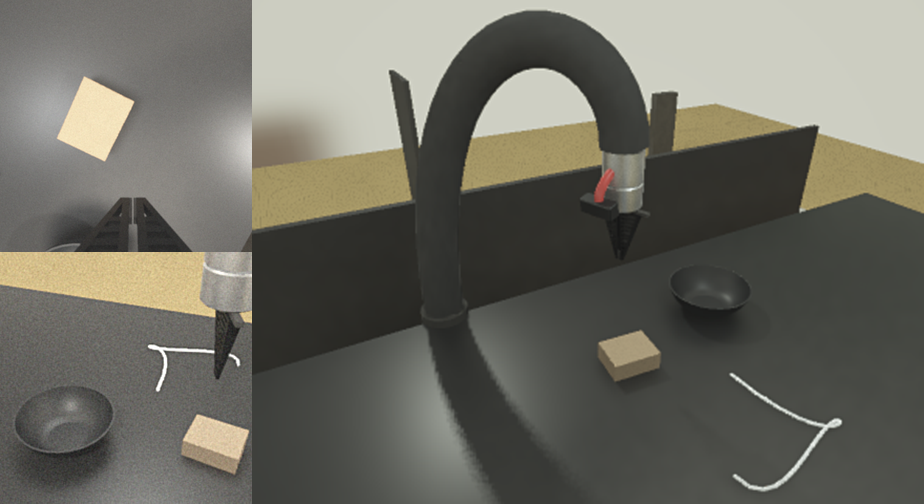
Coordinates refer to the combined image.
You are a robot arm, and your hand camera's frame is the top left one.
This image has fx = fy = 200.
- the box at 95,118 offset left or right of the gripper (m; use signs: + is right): -0.05
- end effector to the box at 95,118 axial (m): 0.15
